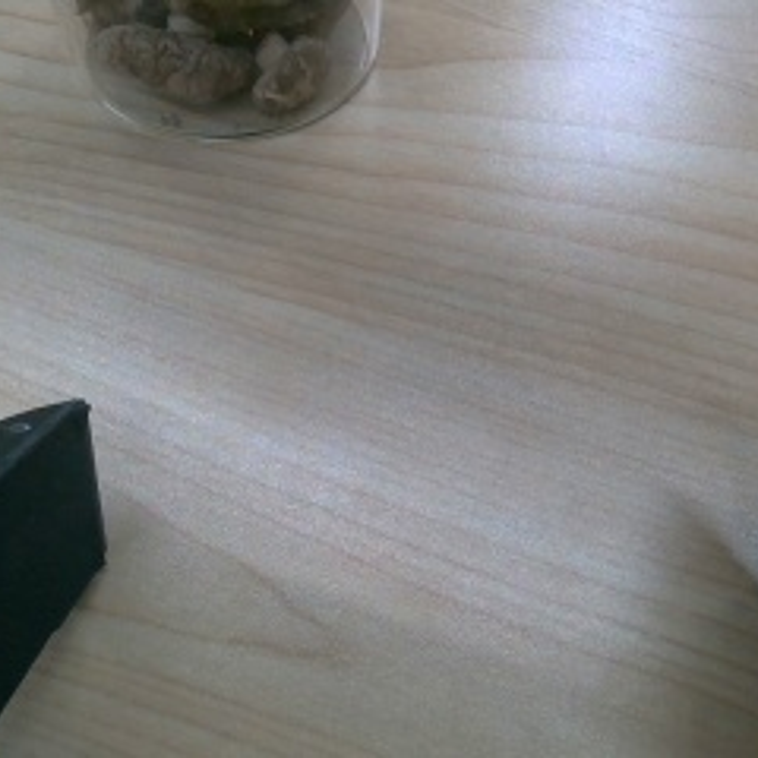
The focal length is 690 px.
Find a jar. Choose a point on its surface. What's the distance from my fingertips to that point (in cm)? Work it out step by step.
Where the fingertips would meet: pixel (428, 418), depth ≈ 11.2 cm
Jar: pixel (210, 71), depth ≈ 12.3 cm
Forward = object depth - fingertip depth = 12.3 - 11.2 = 1.1 cm
Right of the fingertips ≈ -3.8 cm
Down from the fingertips ≈ -6.2 cm
Total distance = sqrt(forward^2 + right^2 + down^2) = sqrt(1.1^2 + (-3.8)^2 + (-6.2)^2) = 7.4 cm
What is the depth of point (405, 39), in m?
0.15
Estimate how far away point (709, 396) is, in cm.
11.2
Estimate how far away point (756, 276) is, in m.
0.12
